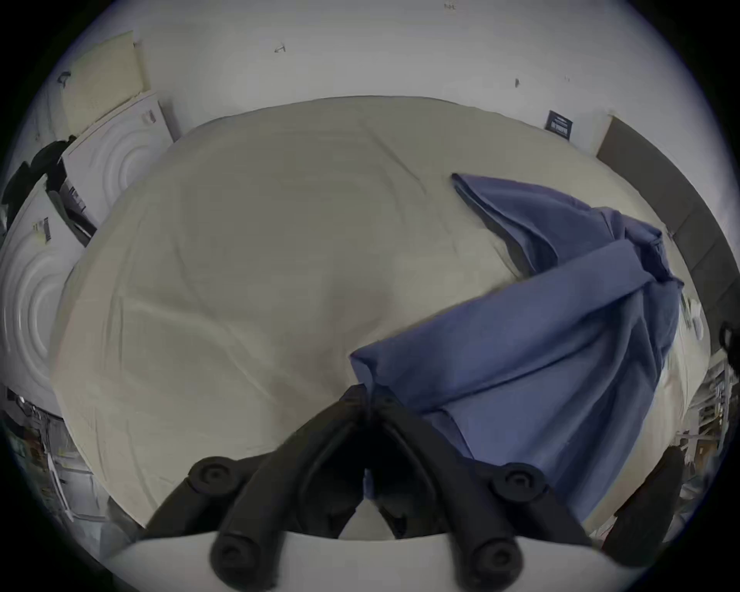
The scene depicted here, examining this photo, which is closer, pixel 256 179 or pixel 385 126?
pixel 256 179

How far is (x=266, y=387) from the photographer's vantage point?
0.379 feet

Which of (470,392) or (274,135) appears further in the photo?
(274,135)

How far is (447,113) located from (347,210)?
1.820ft

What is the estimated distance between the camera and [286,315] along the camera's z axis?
0.451 feet

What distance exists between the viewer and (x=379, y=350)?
127 millimetres

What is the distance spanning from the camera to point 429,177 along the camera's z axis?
218mm

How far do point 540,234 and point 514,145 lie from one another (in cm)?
33.9

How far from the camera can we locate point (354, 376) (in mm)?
120

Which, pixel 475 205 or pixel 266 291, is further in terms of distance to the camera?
pixel 475 205

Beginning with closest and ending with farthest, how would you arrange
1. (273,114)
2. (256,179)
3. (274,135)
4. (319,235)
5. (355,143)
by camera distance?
(319,235), (256,179), (355,143), (274,135), (273,114)

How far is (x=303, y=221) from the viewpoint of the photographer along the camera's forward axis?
0.593 feet

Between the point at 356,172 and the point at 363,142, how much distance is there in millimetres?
102

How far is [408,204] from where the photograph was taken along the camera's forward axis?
191 millimetres

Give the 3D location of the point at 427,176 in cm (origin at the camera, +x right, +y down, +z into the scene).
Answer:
(6.4, -13.7, 21.9)

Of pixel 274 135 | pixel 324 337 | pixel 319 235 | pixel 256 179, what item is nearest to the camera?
pixel 324 337

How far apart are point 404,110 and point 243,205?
1.620ft

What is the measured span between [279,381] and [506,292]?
168 mm

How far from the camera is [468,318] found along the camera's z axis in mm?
136

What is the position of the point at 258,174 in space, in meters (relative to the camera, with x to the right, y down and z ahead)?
(-0.149, -0.162, 0.235)

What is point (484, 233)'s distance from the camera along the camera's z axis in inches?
6.92

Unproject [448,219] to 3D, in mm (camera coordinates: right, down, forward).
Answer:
(70, -70, 182)

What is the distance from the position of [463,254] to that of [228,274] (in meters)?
0.190
